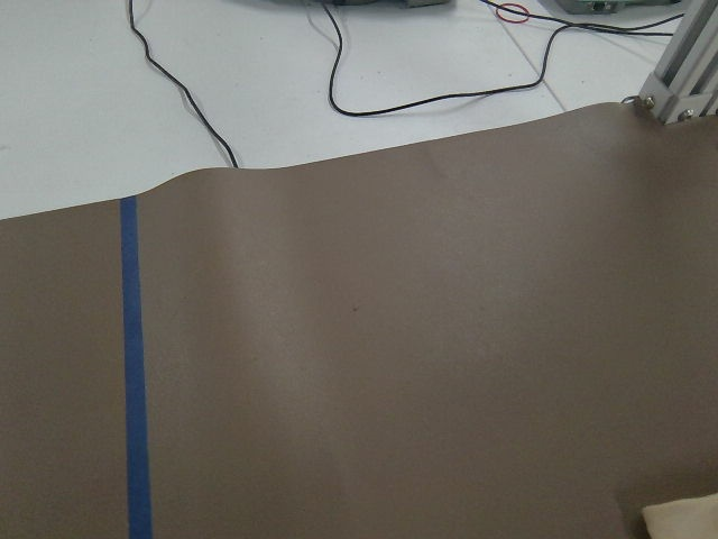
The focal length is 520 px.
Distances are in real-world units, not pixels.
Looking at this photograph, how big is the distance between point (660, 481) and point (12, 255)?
14.50 inches

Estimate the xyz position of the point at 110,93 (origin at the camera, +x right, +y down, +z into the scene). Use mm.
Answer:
(-263, -189, 551)

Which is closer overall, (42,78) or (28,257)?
(28,257)

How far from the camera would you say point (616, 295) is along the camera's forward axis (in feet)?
0.98

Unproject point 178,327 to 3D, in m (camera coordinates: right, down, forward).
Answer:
(-0.098, 0.030, 0.284)

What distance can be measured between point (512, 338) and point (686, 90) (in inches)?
8.56

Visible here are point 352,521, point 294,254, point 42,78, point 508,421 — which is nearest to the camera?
point 352,521

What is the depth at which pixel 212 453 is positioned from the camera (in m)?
0.25

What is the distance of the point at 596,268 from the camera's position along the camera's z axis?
30.7 centimetres

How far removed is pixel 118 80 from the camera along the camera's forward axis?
56.3 cm

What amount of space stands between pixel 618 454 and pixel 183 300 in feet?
0.78

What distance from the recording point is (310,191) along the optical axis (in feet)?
1.11

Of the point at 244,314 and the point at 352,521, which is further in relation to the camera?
the point at 244,314

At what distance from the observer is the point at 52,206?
464 millimetres

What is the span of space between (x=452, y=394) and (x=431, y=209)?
0.12 metres

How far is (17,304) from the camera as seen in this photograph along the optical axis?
290mm

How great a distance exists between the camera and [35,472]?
24.2 cm

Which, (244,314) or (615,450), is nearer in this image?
(615,450)

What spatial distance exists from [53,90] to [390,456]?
537 millimetres

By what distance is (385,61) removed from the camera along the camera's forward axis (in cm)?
58.7

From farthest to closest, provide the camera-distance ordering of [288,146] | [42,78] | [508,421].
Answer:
[42,78]
[288,146]
[508,421]

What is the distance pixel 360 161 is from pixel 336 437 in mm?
186

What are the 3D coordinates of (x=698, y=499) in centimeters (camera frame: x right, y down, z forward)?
(15.6, 10.4, 23.8)
